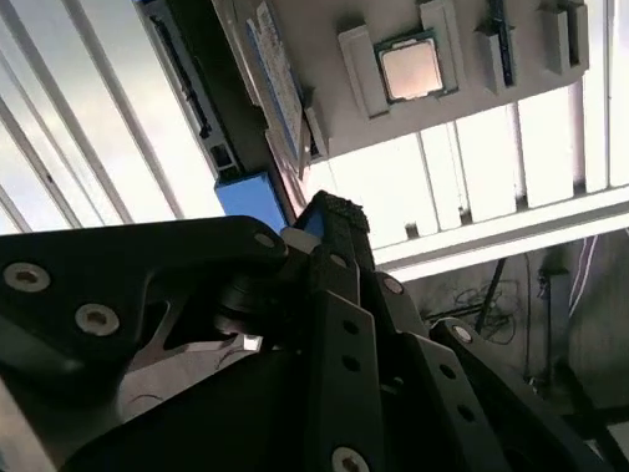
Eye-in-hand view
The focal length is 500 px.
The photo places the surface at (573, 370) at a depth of one hundred fifty-seven centimetres.
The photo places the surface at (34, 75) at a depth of thirty-one centimetres.
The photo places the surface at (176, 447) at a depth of six centimetres.
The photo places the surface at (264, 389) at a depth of eight centimetres.
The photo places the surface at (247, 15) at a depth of nineteen centimetres.
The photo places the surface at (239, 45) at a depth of sixteen centimetres.
